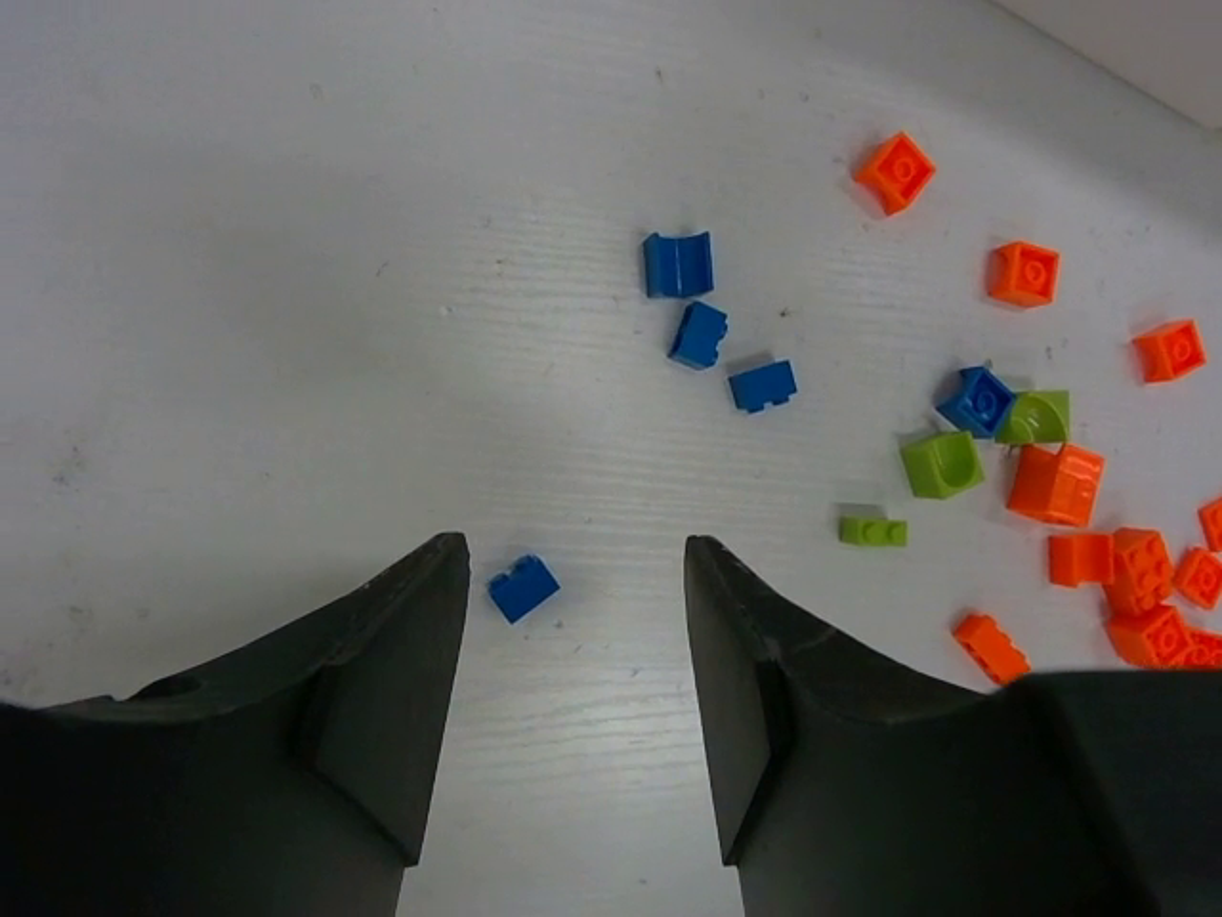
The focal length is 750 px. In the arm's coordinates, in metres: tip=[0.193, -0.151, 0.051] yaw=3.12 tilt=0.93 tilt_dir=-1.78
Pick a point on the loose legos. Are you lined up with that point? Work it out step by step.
Loose legos: pixel (1054, 482)
Going straight down, the gripper lands at: (547, 534)
Offset right in the image ≈ 0.149 m
Offset up in the image ≈ 0.013 m
Image right, in the arm's axes = (cos(yaw), sin(yaw)) = (cos(3.12), sin(3.12)) = (-1.000, 0.022)
Image up, in the arm's axes = (-sin(yaw), cos(yaw)) = (-0.022, -1.000)
Move = offset right × image right + offset up × image up = 0.149 × (-1.000, 0.022) + 0.013 × (-0.022, -1.000) = (-0.149, -0.010) m
New position = tip + move = (0.193, -0.151) + (-0.149, -0.010) = (0.044, -0.161) m
Length of the move = √((-0.149)² + (-0.010)²) = 0.149 m
Lined up (within 0.02 m)? 0.149 ≥ 0.02, so no
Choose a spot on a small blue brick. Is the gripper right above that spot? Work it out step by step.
Small blue brick: pixel (520, 587)
Going straight down, the gripper lands at: (547, 534)
Offset right in the image ≈ -0.009 m
Offset up in the image ≈ -0.013 m
Image right, in the arm's axes = (cos(yaw), sin(yaw)) = (cos(3.12), sin(3.12)) = (-1.000, 0.022)
Image up, in the arm's axes = (-sin(yaw), cos(yaw)) = (-0.022, -1.000)
Move = offset right × image right + offset up × image up = -0.009 × (-1.000, 0.022) + (-0.013) × (-0.022, -1.000) = (0.009, 0.013) m
New position = tip + move = (0.193, -0.151) + (0.009, 0.013) = (0.202, -0.138) m
Length of the move = √(0.009² + 0.013²) = 0.016 m
Lined up (within 0.02 m)? 0.016 < 0.02, so yes
